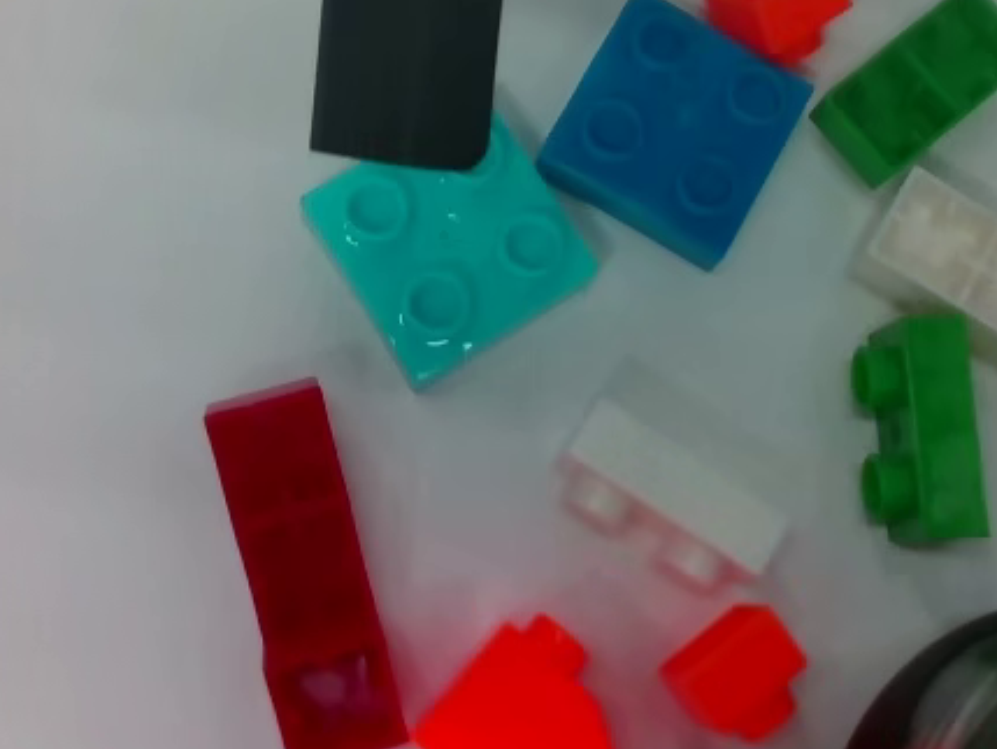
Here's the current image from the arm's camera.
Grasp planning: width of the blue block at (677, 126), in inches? 1.2 inches
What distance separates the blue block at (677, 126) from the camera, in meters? 0.206 meters
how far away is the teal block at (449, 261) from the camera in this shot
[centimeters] 19.9 centimeters
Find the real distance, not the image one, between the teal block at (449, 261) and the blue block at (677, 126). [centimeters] 3.9 centimeters
